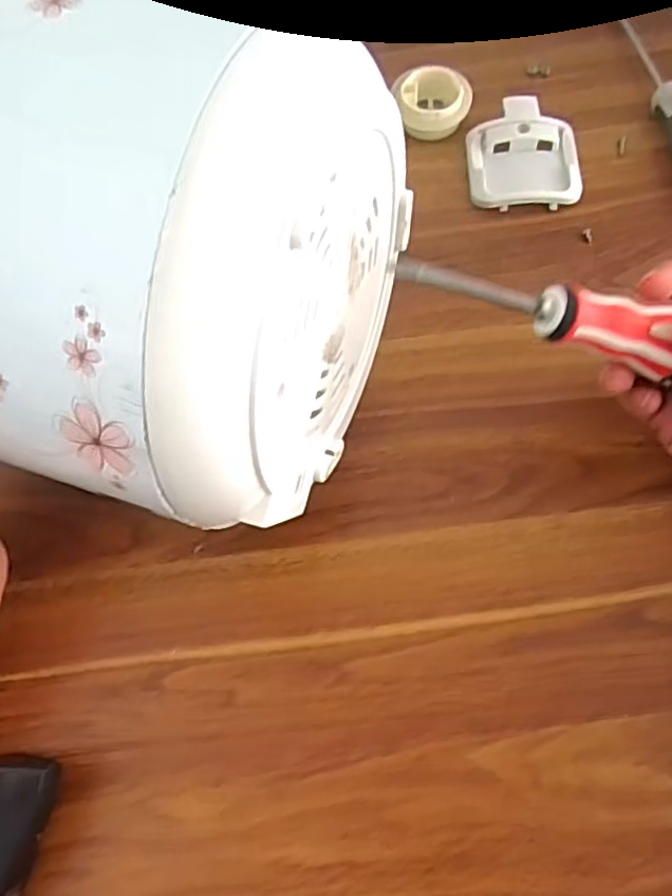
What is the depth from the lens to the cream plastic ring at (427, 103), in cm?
47.7
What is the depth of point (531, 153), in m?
0.451
